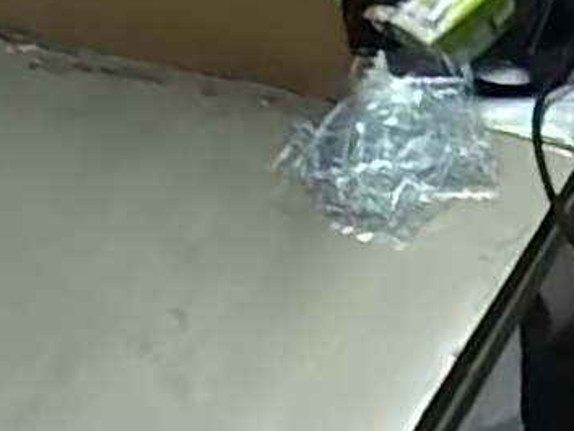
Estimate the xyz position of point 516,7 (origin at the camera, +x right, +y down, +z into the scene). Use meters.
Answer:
(0.163, -0.149, 0.759)

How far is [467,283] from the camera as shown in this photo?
0.598m

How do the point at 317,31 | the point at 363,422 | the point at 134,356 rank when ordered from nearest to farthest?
the point at 363,422 → the point at 134,356 → the point at 317,31

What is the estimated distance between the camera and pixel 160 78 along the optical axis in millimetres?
811

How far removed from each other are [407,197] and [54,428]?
240 mm

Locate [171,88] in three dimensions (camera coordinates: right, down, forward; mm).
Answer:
(-83, -92, 797)

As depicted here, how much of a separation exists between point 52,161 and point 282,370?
25.3 centimetres

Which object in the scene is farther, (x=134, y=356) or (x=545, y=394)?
(x=545, y=394)

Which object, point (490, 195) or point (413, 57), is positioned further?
point (413, 57)

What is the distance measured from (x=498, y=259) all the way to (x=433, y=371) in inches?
3.53

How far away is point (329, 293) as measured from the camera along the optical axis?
1.955ft

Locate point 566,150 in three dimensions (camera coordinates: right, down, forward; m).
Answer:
(0.178, -0.041, 0.678)

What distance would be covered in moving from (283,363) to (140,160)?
20.9 cm

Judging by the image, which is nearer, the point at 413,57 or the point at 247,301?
the point at 247,301

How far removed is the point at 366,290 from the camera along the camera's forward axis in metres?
0.594

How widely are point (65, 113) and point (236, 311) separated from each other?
0.844 ft

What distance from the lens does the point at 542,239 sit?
620mm

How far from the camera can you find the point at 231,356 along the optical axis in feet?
1.839

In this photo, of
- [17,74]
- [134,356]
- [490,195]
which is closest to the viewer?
[134,356]

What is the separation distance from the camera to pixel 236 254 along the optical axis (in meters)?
0.627

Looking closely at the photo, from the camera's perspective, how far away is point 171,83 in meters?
0.801

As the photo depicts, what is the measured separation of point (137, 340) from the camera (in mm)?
589

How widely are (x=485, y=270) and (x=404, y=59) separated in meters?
0.214
